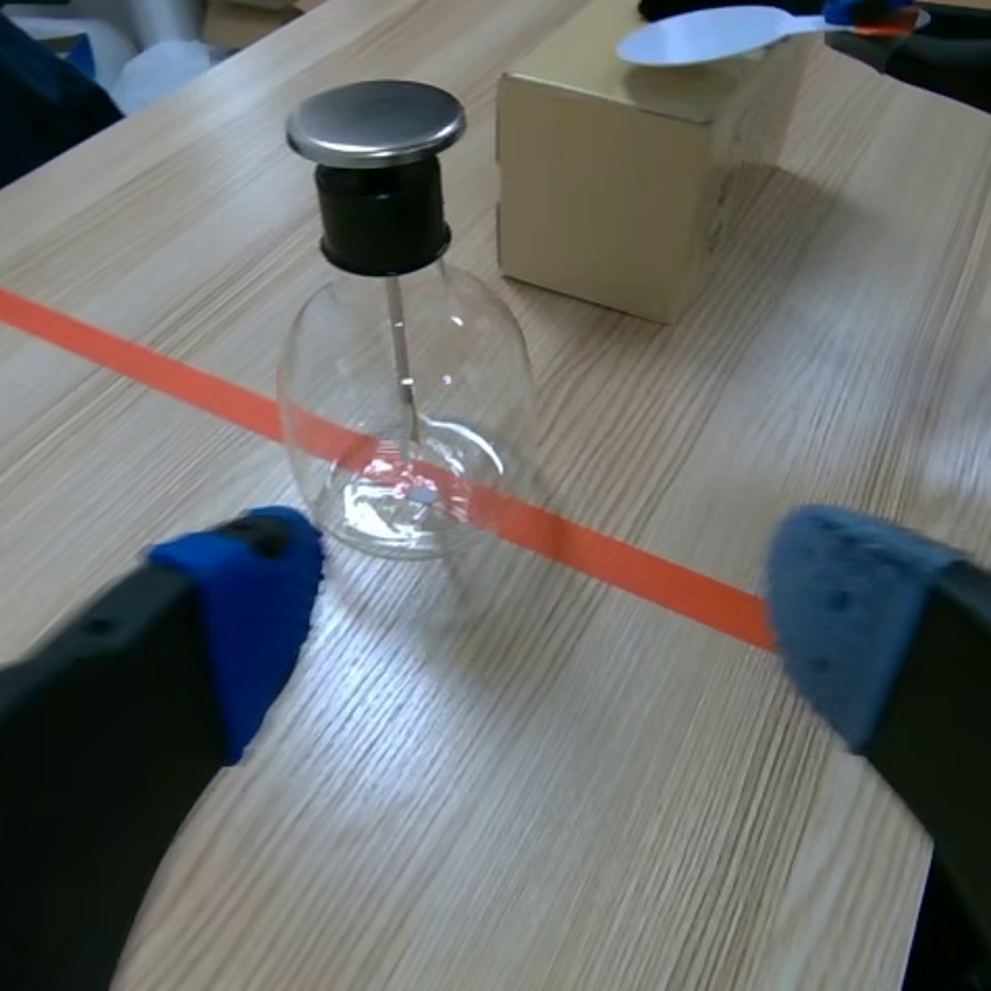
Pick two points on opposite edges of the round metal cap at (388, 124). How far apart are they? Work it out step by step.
Actual size ≈ 4.8 cm
Endpoints: (287, 124), (464, 124)
Apparent size = 464 − 287 = 177 px
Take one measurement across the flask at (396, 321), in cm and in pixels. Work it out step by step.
Actual size ≈ 15.9 cm
Endpoints: (366, 84), (426, 558)
Apparent size = √((426 − 366)² + (558 − 84)²) = 478 px
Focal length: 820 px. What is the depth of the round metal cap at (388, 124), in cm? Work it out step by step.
Depth = focal length × actual size ÷ apparent size = 820 × 4.8 ÷ 177 = 22.2 cm
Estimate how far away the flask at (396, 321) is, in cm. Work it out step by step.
Depth = focal length × actual size ÷ apparent size = 820 × 15.9 ÷ 478 = 27.3 cm
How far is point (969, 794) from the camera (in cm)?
8.8
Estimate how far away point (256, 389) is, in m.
0.38
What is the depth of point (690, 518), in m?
0.32
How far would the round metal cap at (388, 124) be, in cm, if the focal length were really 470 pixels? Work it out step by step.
Depth = focal length × actual size ÷ apparent size = 470 × 4.8 ÷ 177 = 12.7 cm
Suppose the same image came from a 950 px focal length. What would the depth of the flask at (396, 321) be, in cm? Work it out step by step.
Depth = focal length × actual size ÷ apparent size = 950 × 15.9 ÷ 478 = 31.6 cm
